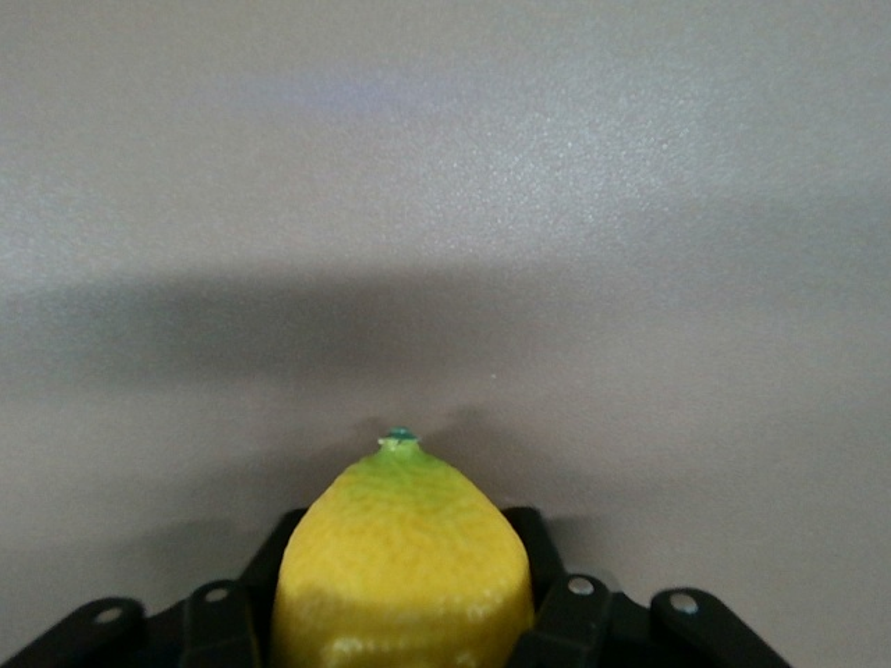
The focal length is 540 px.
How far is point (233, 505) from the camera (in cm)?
14.8
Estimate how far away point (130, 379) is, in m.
0.142
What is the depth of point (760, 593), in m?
0.154
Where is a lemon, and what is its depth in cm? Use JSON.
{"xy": [404, 574], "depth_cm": 10.2}
